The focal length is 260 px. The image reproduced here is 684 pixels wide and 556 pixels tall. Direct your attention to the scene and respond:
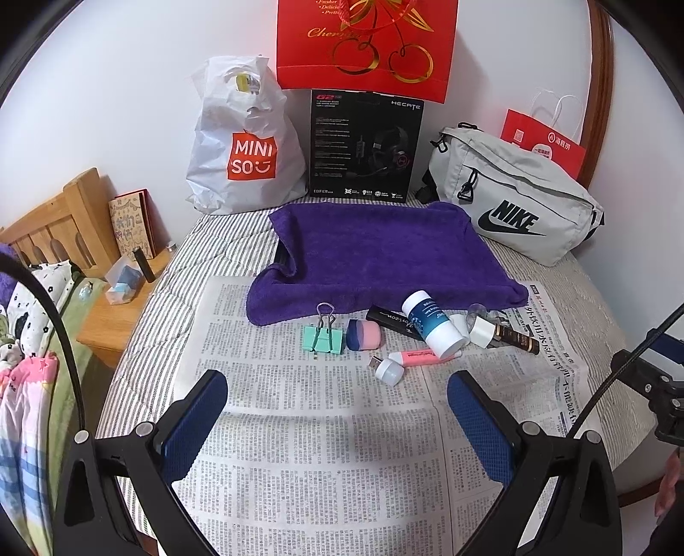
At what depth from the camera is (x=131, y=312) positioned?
20.06 inches

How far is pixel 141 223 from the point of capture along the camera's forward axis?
0.589 meters

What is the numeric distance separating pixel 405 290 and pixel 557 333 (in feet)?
0.891

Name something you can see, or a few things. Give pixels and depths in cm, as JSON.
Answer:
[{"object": "newspaper", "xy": [325, 449], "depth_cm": 20.2}]

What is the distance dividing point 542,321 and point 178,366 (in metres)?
0.508

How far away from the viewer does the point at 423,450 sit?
0.670ft

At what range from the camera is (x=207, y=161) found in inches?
15.42

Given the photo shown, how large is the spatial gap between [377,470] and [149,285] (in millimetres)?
691

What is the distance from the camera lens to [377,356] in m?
0.282

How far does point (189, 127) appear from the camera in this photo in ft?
1.531

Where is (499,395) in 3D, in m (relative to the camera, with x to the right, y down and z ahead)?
(0.180, 0.110, 0.239)

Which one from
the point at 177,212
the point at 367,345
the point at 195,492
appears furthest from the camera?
the point at 177,212

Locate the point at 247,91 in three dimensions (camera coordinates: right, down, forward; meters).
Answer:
(-0.132, -0.298, 0.277)

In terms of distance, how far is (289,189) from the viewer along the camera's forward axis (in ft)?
1.591

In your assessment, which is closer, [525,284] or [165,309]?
[165,309]

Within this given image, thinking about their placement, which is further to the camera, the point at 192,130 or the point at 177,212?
the point at 177,212

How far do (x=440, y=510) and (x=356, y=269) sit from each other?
12.49 inches

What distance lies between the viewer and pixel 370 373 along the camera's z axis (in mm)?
267
